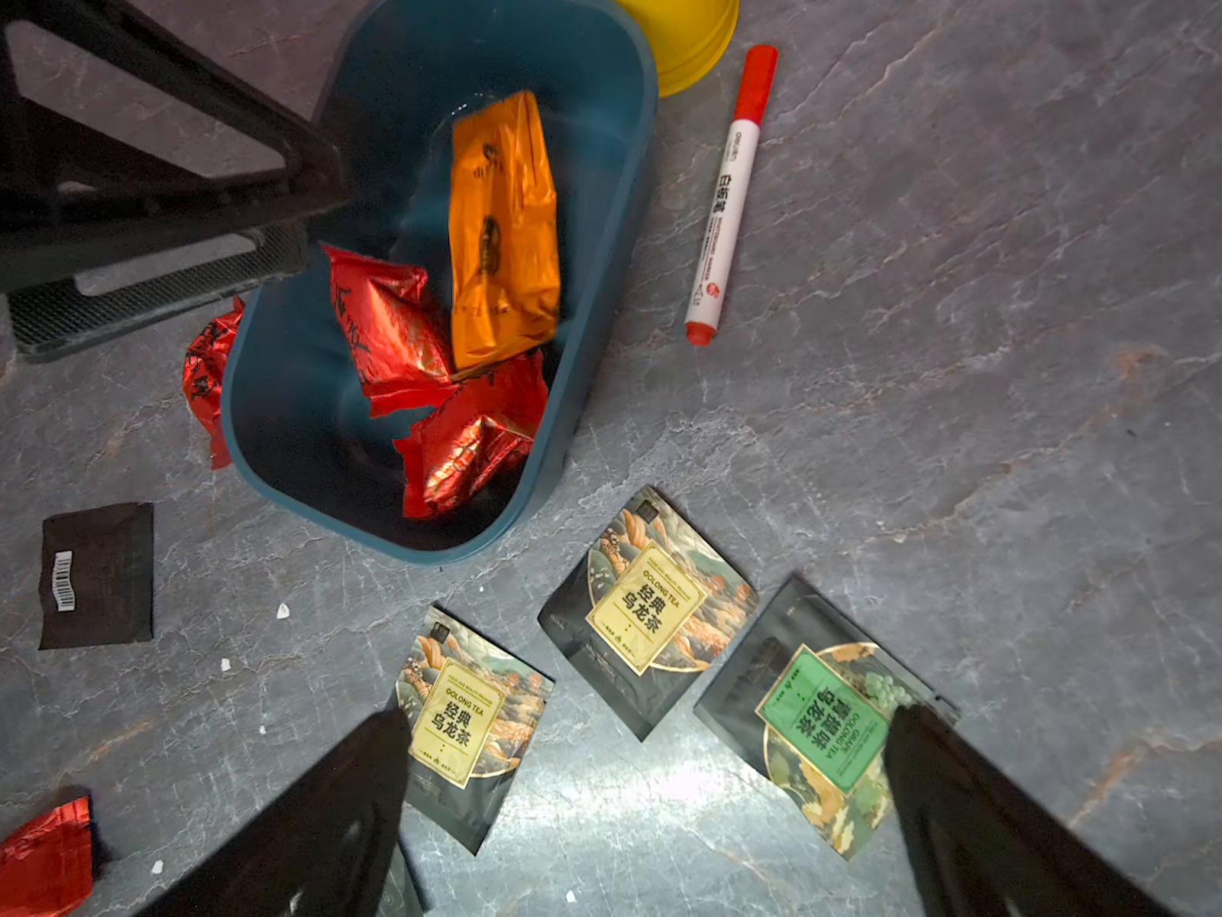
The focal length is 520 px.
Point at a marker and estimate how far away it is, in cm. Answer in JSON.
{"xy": [703, 316], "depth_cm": 25.4}
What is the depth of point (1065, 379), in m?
0.235
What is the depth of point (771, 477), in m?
0.256
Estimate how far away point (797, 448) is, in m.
0.255
